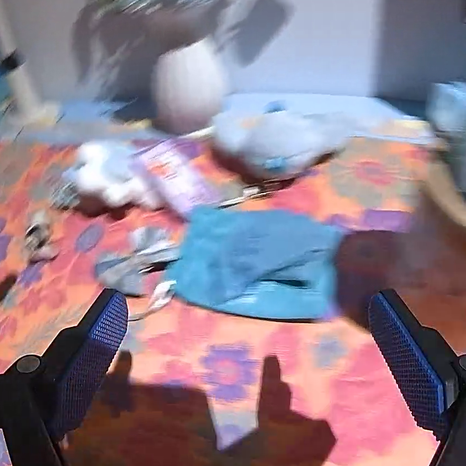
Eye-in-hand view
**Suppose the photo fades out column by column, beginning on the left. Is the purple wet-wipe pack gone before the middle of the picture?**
Yes

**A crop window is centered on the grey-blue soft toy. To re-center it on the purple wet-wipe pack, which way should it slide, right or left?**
Left

